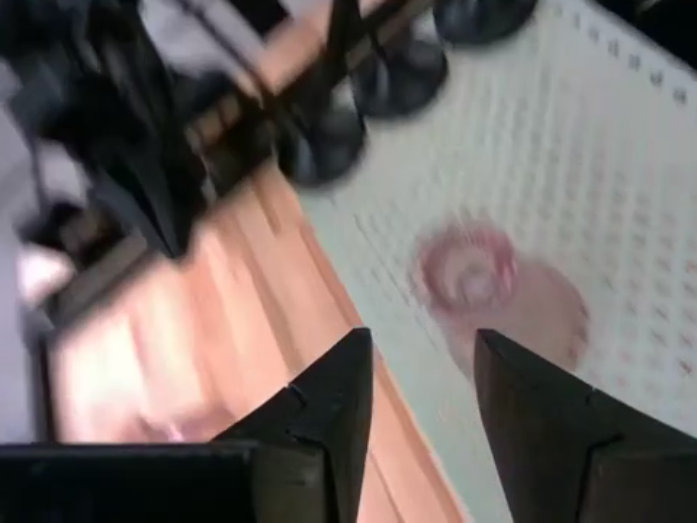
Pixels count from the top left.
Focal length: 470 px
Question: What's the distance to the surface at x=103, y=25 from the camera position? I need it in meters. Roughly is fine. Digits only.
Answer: 0.35

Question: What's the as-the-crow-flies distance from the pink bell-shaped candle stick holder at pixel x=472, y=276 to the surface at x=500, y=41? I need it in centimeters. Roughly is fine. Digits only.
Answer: 24

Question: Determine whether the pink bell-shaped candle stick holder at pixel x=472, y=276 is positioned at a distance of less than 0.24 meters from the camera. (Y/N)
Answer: N

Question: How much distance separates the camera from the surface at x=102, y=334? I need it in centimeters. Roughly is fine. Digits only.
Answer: 61

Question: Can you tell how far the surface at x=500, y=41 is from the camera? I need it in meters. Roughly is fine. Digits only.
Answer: 0.46

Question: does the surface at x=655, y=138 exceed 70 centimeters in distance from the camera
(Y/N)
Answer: N

